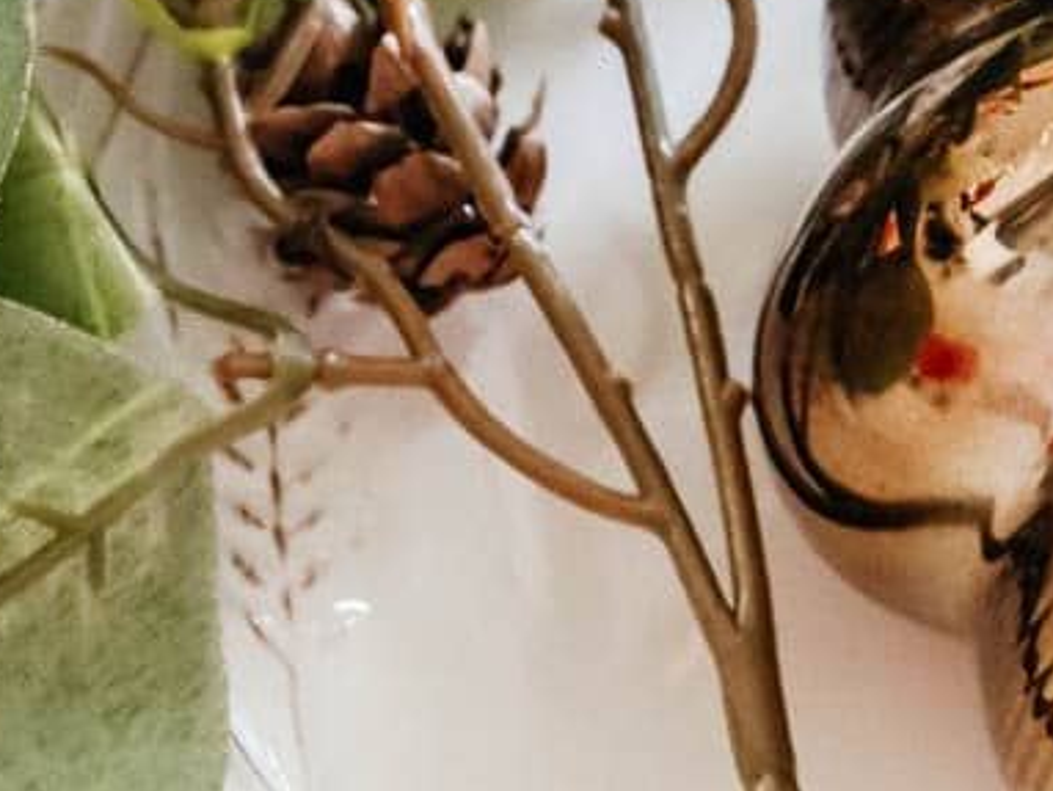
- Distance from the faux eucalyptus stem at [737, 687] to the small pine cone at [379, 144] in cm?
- About 6 centimeters
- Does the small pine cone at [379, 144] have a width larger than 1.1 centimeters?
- Yes
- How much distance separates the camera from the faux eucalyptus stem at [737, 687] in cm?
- About 40 centimeters
